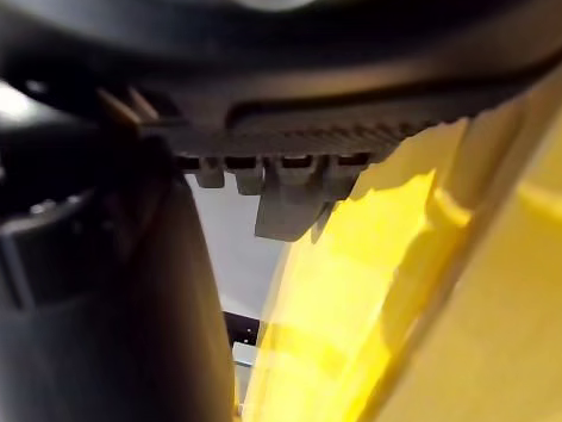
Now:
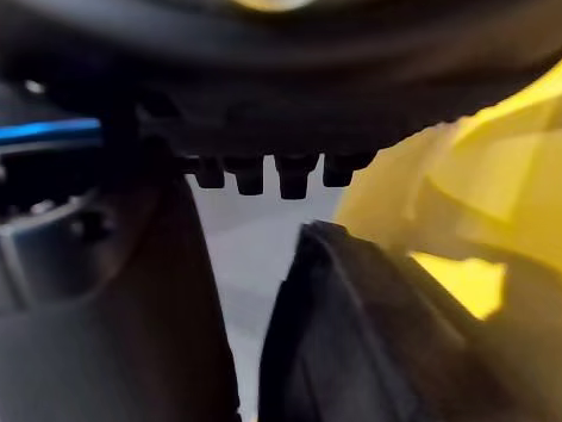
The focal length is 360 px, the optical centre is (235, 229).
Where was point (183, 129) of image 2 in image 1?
on the gripper
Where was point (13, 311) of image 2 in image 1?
on the gripper
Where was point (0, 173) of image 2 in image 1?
on the gripper
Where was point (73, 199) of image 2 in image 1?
on the gripper
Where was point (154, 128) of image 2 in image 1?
on the gripper
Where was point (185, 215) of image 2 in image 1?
on the gripper
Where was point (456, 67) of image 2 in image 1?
on the gripper
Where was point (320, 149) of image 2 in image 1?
on the gripper
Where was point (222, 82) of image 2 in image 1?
on the gripper
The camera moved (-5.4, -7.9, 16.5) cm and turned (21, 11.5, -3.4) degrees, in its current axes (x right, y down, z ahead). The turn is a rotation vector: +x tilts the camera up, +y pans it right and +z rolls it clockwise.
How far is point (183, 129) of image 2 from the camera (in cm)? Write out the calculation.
Same point in image 1: it moves with the camera, so can't triangulate
Depth ≈ 6.8 cm
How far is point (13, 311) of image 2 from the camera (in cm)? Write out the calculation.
Same point in image 1: it moves with the camera, so can't triangulate
Depth ≈ 4.6 cm
